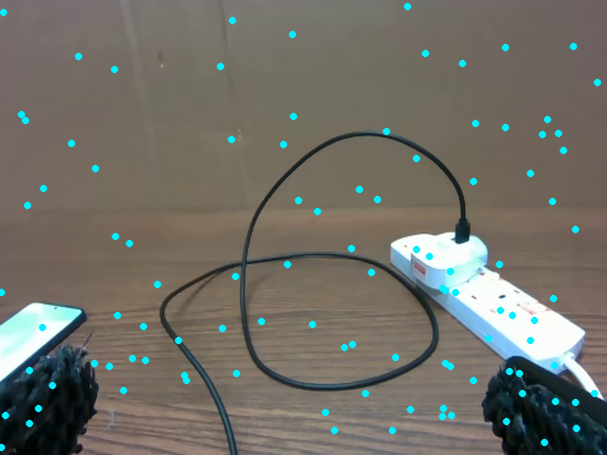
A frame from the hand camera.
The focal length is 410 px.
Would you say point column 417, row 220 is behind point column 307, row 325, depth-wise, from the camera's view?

Yep.

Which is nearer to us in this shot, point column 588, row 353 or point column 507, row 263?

Point column 588, row 353.

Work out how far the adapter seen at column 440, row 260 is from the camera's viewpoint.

38.1cm.

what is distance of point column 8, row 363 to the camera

35.7cm.

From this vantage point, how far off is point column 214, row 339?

38.1cm.

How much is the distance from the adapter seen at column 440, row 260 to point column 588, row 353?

13.7cm.

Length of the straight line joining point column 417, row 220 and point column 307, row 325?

26.4cm.

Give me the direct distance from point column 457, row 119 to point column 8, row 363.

58.1cm.

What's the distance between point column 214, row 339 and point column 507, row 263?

33.2cm.

